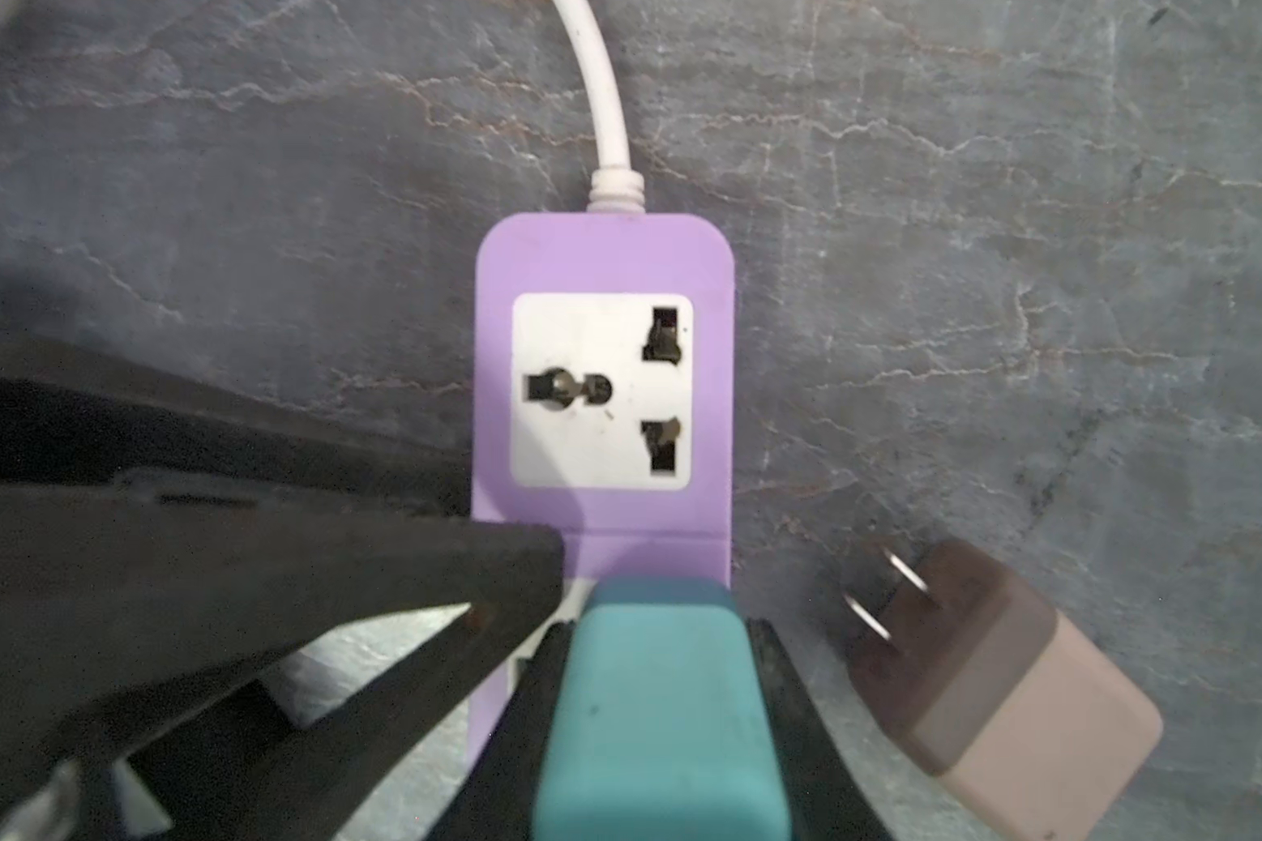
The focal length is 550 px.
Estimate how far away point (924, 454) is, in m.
0.134
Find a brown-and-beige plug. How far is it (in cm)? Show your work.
Pixel: (983, 682)
Edge pixels: (922, 768), (1057, 610)
Span in the image = √((1057 - 922)² + (768 - 610)²) = 208 px
Physical span ≈ 3.9 cm
Distance = focal length · physical span / span in the image = 550 · 3.9 / 208 = 10.3 cm
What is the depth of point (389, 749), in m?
0.080
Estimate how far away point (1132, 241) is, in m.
0.135
